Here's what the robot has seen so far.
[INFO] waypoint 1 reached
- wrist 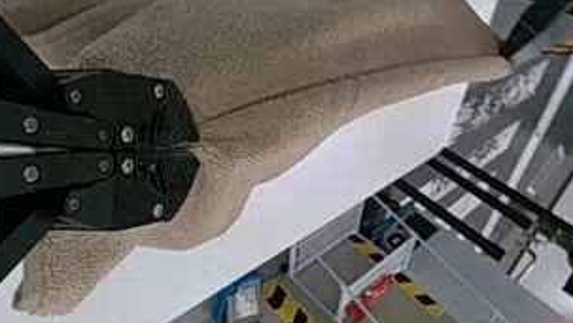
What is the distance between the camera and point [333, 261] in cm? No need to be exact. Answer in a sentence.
The picture puts point [333, 261] at a depth of 247 centimeters.
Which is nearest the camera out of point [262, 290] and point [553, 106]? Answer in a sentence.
Depth-wise, of point [262, 290] and point [553, 106], the nearer is point [262, 290].
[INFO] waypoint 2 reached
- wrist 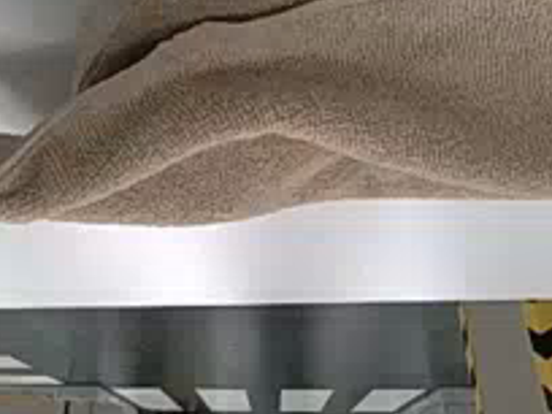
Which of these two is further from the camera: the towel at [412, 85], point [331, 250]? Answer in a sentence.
Seen from the camera, of the towel at [412, 85] and point [331, 250] the further one is point [331, 250].
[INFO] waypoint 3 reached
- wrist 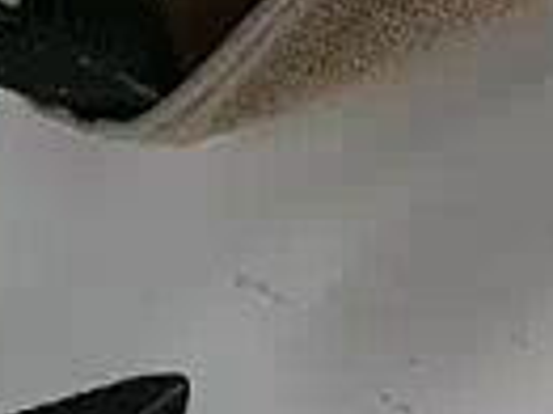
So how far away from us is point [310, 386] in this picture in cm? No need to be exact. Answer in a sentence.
The depth of point [310, 386] is 25 centimeters.
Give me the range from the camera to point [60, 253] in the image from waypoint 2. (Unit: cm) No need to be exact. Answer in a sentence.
In camera coordinates, point [60, 253] in the image from waypoint 2 has a depth of 42 centimeters.
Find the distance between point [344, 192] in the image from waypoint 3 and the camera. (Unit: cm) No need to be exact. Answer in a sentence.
The z-distance from the camera to point [344, 192] in the image from waypoint 3 is 24 centimeters.
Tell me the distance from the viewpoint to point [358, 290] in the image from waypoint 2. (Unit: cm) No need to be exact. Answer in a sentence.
From where the picture was taken, point [358, 290] in the image from waypoint 2 is about 53 centimeters away.
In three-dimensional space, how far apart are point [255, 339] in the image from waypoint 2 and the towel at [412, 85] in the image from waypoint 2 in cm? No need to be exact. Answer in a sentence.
In the real scene, point [255, 339] in the image from waypoint 2 and the towel at [412, 85] in the image from waypoint 2 are separated by 422 centimeters, point to point.
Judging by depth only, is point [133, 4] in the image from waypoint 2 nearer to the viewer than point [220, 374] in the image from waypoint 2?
Yes
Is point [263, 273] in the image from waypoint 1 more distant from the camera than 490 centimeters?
No
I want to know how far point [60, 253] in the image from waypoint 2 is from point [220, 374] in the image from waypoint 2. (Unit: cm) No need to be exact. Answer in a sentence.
The Euclidean distance from point [60, 253] in the image from waypoint 2 to point [220, 374] in the image from waypoint 2 measures 544 centimeters.
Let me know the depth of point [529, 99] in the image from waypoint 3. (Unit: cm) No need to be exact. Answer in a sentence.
The z-distance from the camera to point [529, 99] in the image from waypoint 3 is 22 centimeters.
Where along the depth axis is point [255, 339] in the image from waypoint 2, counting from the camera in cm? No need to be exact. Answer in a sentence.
Point [255, 339] in the image from waypoint 2 appears at a camera distance of 433 centimeters.
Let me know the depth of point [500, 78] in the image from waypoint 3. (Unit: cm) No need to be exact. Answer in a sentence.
The camera depth at point [500, 78] in the image from waypoint 3 is 22 centimeters.
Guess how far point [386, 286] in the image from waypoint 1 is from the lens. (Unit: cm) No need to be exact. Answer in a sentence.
Point [386, 286] in the image from waypoint 1 appears at a camera distance of 214 centimeters.
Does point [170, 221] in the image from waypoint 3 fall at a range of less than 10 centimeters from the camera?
No
